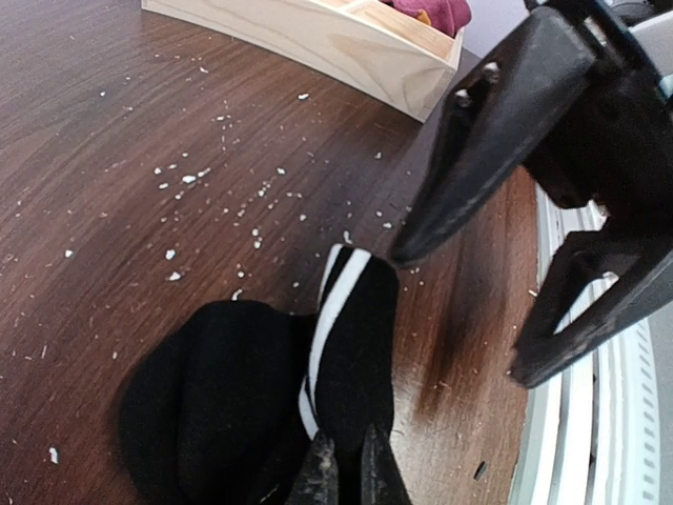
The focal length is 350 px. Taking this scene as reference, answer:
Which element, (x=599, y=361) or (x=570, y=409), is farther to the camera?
(x=599, y=361)

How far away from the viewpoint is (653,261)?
3.25 inches

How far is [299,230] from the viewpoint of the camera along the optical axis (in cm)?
14.9

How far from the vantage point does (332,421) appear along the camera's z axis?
0.274 ft

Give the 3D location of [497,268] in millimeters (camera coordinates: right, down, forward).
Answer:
(84, 4, 183)

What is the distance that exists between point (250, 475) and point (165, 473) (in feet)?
0.081

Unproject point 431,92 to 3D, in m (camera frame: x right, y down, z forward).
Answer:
(0.059, -0.118, 0.221)

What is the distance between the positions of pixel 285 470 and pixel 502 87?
0.117 metres

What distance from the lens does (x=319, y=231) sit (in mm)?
153

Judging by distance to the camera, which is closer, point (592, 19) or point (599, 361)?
point (592, 19)

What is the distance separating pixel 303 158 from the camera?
0.175m

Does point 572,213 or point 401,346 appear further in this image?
point 572,213

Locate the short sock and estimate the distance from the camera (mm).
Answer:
[231, 410], 92 mm

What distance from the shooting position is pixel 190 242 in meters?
0.128

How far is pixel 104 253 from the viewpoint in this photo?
4.39 inches

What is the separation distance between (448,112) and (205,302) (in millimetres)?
109

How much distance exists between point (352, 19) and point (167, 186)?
166 mm

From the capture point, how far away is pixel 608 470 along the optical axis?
13.2cm
